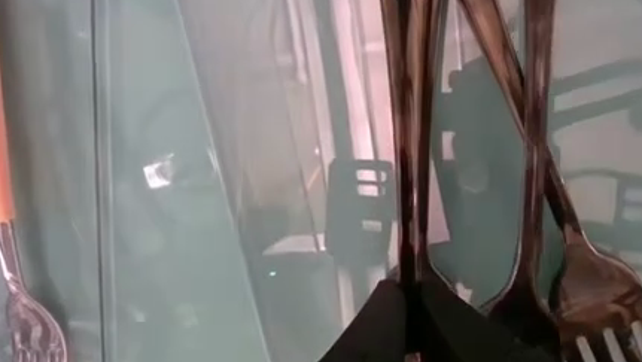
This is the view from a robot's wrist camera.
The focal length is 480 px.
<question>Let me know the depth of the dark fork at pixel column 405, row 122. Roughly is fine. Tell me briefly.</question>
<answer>Roughly 13 cm.</answer>
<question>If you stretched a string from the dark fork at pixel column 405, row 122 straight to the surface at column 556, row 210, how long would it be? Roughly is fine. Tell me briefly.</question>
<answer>Roughly 4 cm in a straight line.</answer>
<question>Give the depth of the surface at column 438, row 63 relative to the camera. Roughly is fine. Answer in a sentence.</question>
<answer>The camera is 12 cm from the surface at column 438, row 63.</answer>
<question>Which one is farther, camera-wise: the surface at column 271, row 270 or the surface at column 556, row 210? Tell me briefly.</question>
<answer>The surface at column 271, row 270, by depth.</answer>
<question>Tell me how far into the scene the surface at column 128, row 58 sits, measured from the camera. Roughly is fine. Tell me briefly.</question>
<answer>16 cm.</answer>
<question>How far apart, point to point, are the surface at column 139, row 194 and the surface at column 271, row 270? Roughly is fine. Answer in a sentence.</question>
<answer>My estimate is 5 cm.</answer>
